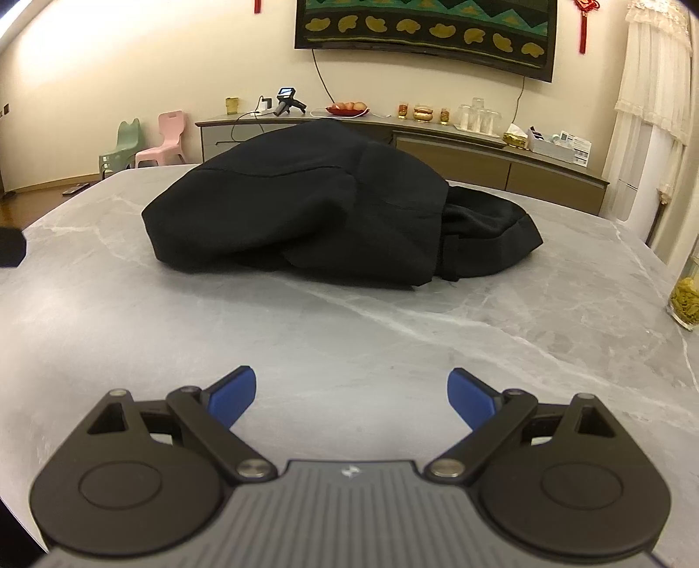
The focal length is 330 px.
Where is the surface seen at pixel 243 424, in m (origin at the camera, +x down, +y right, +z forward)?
(0.071, -0.064, 0.170)

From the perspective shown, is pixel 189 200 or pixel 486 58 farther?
pixel 486 58

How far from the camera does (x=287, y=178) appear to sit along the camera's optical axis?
0.278 metres

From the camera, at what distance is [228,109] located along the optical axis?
5.400 ft

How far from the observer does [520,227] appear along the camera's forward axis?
1.047 ft

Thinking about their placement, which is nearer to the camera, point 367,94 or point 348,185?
point 348,185

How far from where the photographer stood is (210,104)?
65.03 inches

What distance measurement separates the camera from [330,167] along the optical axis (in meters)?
0.271

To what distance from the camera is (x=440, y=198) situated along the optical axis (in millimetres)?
289

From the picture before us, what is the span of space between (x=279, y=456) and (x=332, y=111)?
1730 millimetres

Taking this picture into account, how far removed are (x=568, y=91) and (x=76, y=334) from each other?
2083mm

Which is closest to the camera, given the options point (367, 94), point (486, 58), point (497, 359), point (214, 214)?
point (497, 359)

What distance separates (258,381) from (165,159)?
6.807ft

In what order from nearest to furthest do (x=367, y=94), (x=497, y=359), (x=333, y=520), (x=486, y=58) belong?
1. (x=333, y=520)
2. (x=497, y=359)
3. (x=486, y=58)
4. (x=367, y=94)

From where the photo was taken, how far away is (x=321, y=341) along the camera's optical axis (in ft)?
0.746

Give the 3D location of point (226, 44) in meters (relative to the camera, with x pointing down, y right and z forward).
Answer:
(-1.547, -0.771, 1.393)

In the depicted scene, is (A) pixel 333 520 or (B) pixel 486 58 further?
(B) pixel 486 58

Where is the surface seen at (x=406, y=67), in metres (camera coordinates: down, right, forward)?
(-1.236, 0.274, 1.383)

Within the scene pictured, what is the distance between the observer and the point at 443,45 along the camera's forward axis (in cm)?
119.9

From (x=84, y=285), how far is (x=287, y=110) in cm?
160.1

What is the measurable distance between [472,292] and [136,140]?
2482mm

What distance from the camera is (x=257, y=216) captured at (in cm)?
26.2

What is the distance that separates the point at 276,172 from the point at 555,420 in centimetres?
29.4
